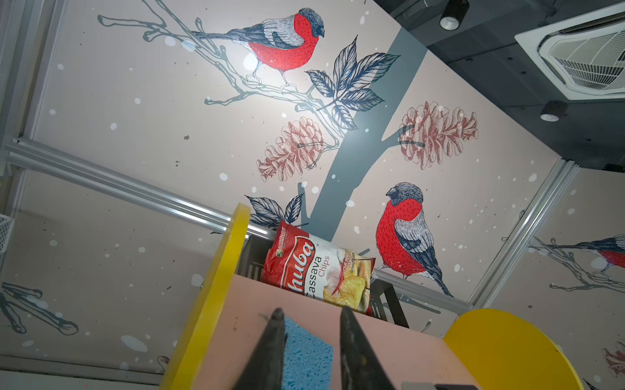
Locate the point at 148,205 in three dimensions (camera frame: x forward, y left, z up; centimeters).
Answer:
(41.8, 30.9, -2.7)

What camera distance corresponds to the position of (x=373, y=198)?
0.59 meters

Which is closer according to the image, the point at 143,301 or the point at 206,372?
the point at 206,372

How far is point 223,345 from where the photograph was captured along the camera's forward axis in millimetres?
229

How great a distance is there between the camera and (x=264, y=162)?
494 millimetres

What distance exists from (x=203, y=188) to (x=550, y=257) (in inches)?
37.77

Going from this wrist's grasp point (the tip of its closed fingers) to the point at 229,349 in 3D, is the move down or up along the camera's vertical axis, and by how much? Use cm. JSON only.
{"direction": "down", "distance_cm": 10.4}

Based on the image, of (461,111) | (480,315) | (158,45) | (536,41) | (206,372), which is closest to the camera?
(206,372)

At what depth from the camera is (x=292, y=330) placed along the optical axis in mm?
273

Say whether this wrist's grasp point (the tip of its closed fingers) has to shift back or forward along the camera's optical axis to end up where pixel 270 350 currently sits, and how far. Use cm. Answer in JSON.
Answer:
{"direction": "back", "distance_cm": 2.5}

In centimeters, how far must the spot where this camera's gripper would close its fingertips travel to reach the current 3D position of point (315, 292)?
38.2

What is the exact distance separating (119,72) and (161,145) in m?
0.13

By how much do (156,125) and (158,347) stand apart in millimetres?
502

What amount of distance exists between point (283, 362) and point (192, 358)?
0.09 meters

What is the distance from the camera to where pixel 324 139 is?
51.6 centimetres

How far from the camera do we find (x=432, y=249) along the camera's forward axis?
676mm

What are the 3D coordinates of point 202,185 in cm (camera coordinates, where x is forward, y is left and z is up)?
(47.2, 23.3, 0.9)

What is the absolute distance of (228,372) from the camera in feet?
0.69

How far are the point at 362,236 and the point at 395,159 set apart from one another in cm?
21.4

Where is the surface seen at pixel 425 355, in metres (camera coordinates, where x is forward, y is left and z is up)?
(0.392, -0.205, -0.276)

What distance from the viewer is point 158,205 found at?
1.382ft

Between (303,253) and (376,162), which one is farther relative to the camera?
(376,162)

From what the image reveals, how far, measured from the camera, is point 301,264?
454mm

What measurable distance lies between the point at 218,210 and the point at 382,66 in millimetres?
472

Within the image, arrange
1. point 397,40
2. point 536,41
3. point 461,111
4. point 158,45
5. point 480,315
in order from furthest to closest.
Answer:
point 536,41
point 461,111
point 397,40
point 480,315
point 158,45

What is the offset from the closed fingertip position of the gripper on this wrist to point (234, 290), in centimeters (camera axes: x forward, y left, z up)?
(20.9, 10.6, -7.8)

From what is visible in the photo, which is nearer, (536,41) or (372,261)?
(372,261)
